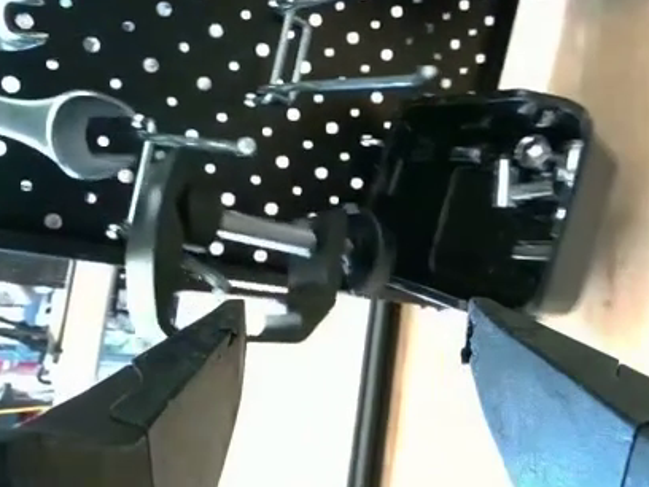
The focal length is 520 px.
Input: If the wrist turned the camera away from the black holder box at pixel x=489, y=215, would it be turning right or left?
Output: Left.
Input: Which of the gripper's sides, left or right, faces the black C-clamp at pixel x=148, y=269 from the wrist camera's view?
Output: Left.
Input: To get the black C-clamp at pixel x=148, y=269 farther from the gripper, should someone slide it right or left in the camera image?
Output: Left.
